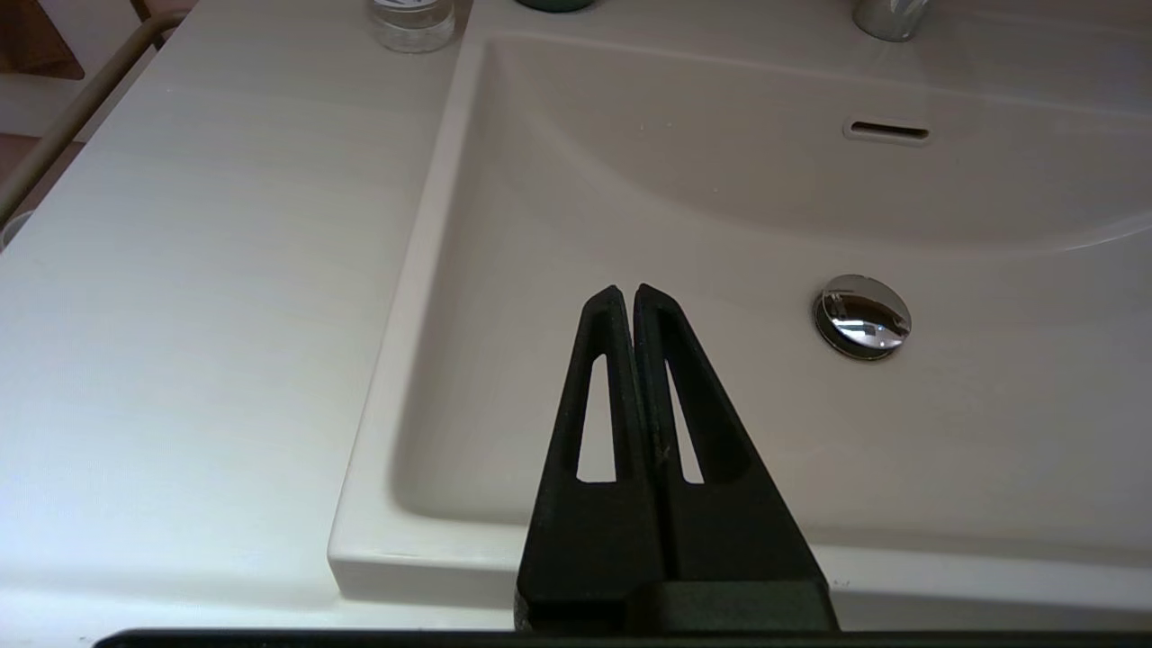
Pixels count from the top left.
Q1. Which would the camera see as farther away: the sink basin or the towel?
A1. The towel.

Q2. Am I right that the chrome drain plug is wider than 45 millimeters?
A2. Yes.

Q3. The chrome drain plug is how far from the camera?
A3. 430 millimeters.

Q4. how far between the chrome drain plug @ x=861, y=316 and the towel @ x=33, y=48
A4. 815 millimeters.

